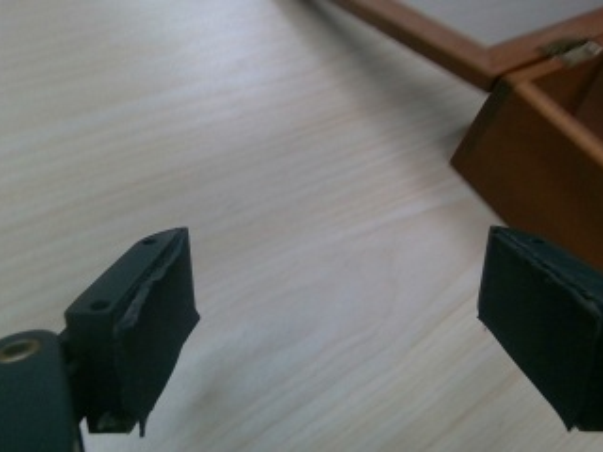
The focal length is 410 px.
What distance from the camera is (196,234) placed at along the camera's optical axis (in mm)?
163

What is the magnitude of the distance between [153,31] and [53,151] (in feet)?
0.317

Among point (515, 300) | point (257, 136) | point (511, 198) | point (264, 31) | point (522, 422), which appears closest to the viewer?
point (515, 300)

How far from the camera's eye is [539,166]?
0.156 metres

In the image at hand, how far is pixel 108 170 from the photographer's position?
0.575 feet

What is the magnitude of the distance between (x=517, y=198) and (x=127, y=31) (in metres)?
0.219

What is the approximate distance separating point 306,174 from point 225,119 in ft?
0.164

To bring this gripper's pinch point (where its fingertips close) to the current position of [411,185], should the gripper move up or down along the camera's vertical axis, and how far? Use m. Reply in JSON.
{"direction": "up", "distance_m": 0.026}

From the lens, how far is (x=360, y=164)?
0.191 m

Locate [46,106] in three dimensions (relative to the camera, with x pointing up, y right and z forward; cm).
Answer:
(5.7, -12.1, 19.1)

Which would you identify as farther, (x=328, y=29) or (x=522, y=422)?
(x=328, y=29)

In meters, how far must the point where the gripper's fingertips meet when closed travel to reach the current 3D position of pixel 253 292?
0.050

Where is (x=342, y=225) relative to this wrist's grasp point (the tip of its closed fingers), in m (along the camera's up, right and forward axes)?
(0.008, 0.008, 0.059)

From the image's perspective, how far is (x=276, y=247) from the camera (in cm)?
16.4

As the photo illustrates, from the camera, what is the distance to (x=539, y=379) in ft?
0.251

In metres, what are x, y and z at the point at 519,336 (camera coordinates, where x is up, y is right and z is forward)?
(-0.022, 0.044, 0.082)

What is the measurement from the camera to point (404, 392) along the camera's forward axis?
0.139 m

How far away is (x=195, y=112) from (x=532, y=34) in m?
0.156

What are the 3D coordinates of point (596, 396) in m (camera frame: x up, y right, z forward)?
(-0.027, 0.047, 0.065)

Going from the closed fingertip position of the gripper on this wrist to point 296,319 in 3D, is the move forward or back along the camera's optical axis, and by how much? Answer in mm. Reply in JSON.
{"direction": "forward", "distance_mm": 35}

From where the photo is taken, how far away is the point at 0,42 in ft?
0.693

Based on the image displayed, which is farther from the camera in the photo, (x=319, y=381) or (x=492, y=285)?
(x=319, y=381)

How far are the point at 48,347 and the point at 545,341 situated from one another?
0.085 metres

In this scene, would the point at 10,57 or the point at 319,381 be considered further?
the point at 10,57

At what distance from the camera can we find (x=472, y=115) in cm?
21.8

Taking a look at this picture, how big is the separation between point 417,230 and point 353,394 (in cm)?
7.4

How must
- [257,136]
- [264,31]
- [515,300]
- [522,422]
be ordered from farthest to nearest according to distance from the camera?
[264,31], [257,136], [522,422], [515,300]
